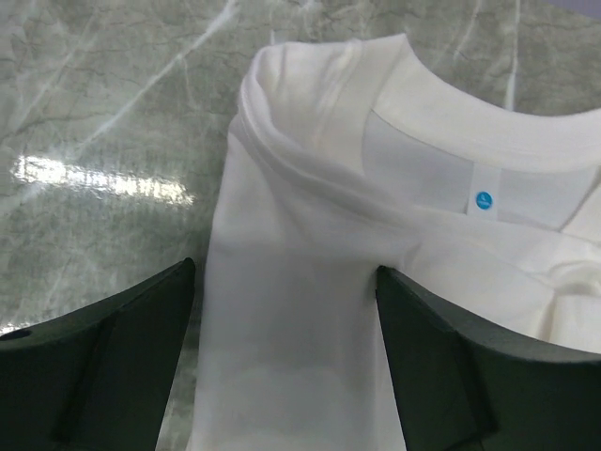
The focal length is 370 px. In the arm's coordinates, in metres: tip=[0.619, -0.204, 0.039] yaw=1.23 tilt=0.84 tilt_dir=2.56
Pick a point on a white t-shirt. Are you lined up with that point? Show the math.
White t-shirt: pixel (363, 164)
Going straight down, the gripper lands at: (279, 267)
Gap right in the picture ≈ 0.038 m
Gap up in the picture ≈ 0.045 m
Picture right, in the arm's axes = (cos(yaw), sin(yaw)) = (cos(1.23), sin(1.23)) = (0.334, 0.942)
Picture up, in the arm's axes = (-sin(yaw), cos(yaw)) = (-0.942, 0.334)
Move = gap right * picture right + gap up * picture up = 0.038 * (0.334, 0.942) + 0.045 * (-0.942, 0.334) = (-0.030, 0.051) m
New position = tip + move = (0.619, -0.204) + (-0.030, 0.051) = (0.589, -0.153) m
Distance to move = sqrt((-0.030)^2 + 0.051^2) = 0.059 m
Lined up (within 0.02 m)? 0.059 >= 0.02, so no
